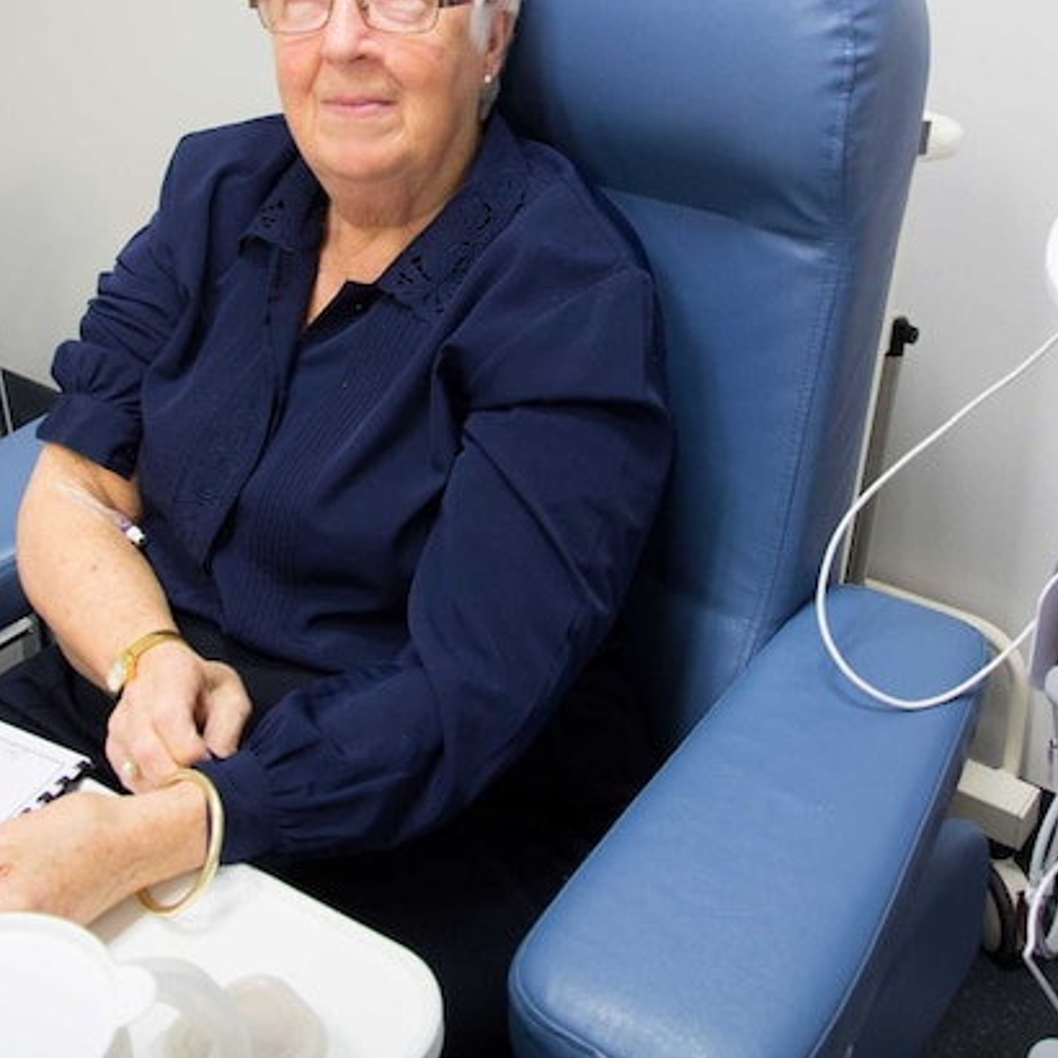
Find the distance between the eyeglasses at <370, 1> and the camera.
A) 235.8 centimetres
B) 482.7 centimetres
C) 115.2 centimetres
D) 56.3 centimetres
C
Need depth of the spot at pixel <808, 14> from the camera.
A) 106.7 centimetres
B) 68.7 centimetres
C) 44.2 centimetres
A
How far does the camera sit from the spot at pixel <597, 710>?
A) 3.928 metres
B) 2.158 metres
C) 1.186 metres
C
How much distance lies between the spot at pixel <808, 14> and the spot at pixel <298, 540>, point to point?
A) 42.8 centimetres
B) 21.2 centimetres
A
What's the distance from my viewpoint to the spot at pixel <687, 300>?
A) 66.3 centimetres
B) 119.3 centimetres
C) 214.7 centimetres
B
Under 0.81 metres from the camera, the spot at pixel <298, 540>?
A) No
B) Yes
A
